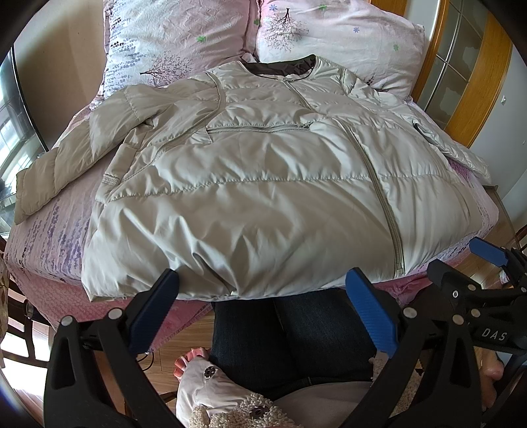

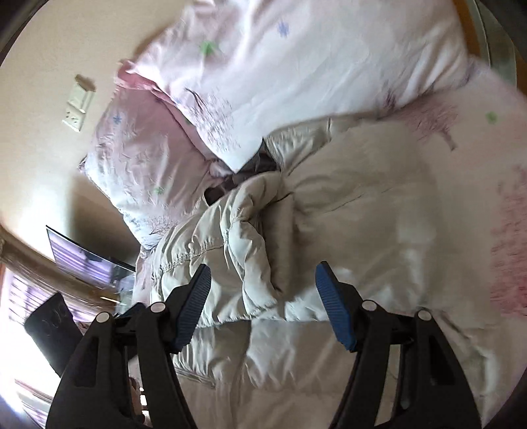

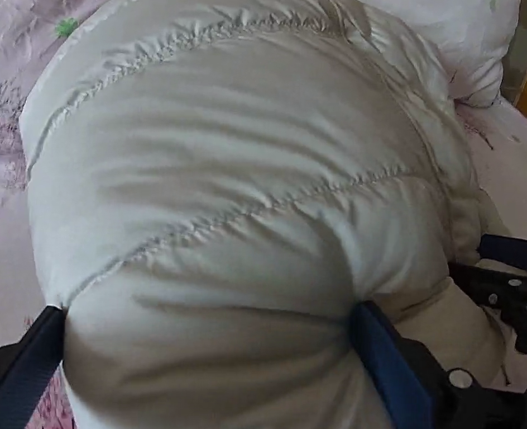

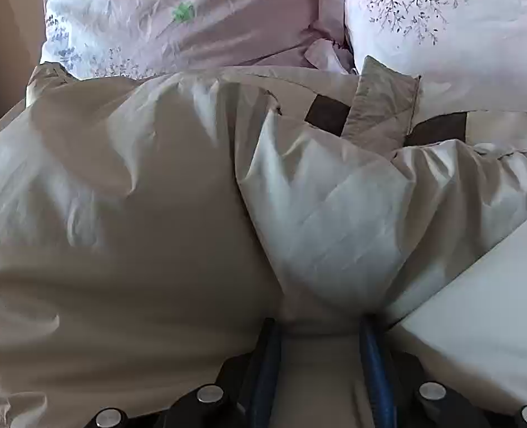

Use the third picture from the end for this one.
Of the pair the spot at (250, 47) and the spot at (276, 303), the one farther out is the spot at (250, 47).
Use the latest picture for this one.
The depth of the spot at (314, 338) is 114 millimetres.
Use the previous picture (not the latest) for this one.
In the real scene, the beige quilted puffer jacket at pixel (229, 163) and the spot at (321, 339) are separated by 56 millimetres, point to point.
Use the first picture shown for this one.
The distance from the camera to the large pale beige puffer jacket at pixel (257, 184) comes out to 159 millimetres.
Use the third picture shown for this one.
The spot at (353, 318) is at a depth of 101 millimetres.
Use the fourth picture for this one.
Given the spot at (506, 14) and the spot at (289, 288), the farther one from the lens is the spot at (506, 14).
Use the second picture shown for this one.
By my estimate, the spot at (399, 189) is 138 millimetres from the camera.
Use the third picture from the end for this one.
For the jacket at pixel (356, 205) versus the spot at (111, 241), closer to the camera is the jacket at pixel (356, 205).
